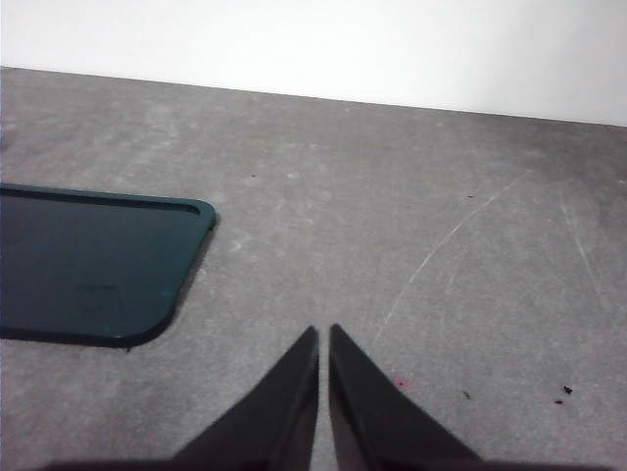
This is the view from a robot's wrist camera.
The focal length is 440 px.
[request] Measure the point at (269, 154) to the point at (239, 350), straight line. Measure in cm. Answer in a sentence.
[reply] The distance separating the point at (269, 154) and the point at (239, 350) is roughly 28.6 cm.
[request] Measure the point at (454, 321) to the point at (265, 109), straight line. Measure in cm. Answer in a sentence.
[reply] The distance separating the point at (454, 321) and the point at (265, 109) is roughly 44.0 cm.
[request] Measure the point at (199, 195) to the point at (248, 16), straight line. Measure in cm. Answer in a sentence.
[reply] The distance separating the point at (199, 195) and the point at (248, 16) is roughly 35.1 cm.
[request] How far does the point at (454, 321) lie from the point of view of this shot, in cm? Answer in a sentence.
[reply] Along the camera's viewing axis, the point at (454, 321) is 29.9 cm out.
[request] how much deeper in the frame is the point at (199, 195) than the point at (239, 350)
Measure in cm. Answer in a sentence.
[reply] Relative to the camera, the point at (199, 195) is deeper than the point at (239, 350) by 14.7 cm.
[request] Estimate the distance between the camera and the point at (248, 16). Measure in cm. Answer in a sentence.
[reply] The depth of the point at (248, 16) is 63.0 cm.
